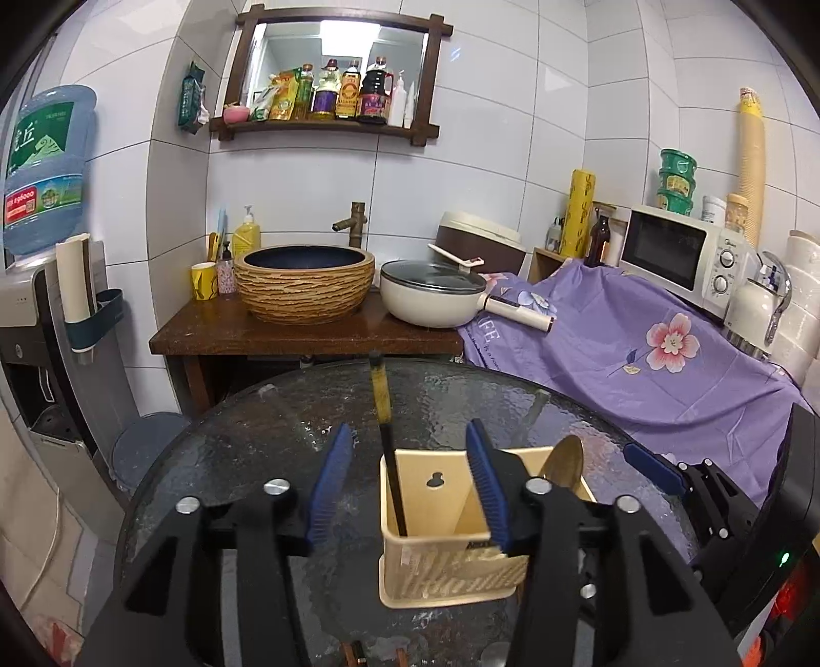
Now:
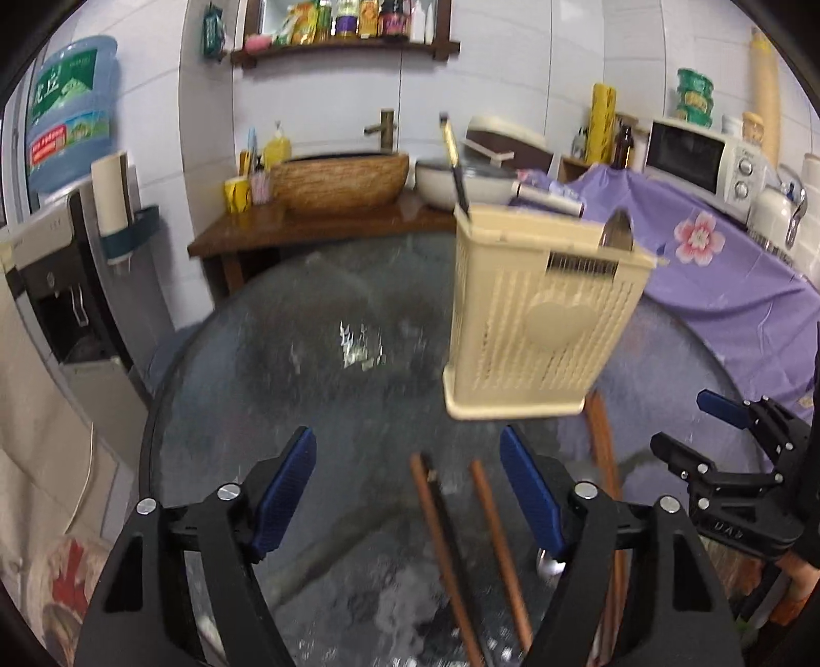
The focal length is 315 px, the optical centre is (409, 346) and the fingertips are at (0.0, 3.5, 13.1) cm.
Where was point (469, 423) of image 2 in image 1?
[402, 611]
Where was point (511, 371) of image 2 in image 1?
[438, 586]
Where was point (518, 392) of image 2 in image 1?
[447, 594]
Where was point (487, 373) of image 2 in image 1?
[416, 589]
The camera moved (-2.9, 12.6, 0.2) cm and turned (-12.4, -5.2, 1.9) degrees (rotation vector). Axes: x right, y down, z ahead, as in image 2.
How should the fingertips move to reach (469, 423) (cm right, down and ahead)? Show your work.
Same point in image 1: (402, 611)
Lens distortion: too large to triangulate
Depth ≈ 25.6 cm
Right of the camera ≈ 5.1 cm
Down from the camera ≈ 6.5 cm
From the fingertips = (right, down, depth) − fingertips = (5.1, 6.5, 25.6) − (0.0, 3.5, 13.1) = (5.1, 3.0, 12.5) cm
Would the fingertips close on that exact spot? no
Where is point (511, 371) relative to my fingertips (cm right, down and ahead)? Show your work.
Same point in image 1: (438, 586)
Lens distortion: too large to triangulate
Depth ≈ 22.7 cm
Right of the camera ≈ 7.7 cm
Down from the camera ≈ 1.9 cm
From the fingertips = (right, down, depth) − fingertips = (7.7, 1.9, 22.7) − (0.0, 3.5, 13.1) = (7.7, -1.6, 9.6) cm
Would the fingertips close on that exact spot? no
